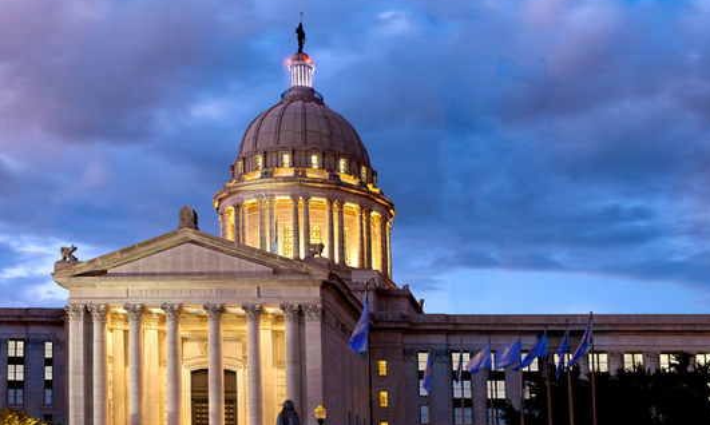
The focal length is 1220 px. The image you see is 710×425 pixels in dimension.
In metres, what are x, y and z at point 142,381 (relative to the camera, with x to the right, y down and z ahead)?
(-13.30, 10.59, 75.43)

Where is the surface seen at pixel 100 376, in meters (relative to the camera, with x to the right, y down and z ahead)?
(-15.73, 10.14, 74.56)

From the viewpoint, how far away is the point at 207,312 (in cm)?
7636

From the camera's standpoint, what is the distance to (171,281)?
75.7 meters

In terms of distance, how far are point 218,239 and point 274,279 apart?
14.2 ft

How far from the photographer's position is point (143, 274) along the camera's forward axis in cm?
7576

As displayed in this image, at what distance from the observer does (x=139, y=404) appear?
247ft

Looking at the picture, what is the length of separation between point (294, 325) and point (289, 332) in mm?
602

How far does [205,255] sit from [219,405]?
30.9 feet

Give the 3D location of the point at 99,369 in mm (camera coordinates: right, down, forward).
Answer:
(-15848, 9752, 74756)

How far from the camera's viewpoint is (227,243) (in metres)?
76.2

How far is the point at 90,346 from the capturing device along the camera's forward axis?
7571 cm

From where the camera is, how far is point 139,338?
248 feet

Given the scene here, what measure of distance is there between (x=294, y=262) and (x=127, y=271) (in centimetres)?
1054

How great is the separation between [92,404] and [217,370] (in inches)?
314

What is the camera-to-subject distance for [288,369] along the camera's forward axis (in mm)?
75396

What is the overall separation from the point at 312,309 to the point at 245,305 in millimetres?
4195

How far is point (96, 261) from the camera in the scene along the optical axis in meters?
75.9
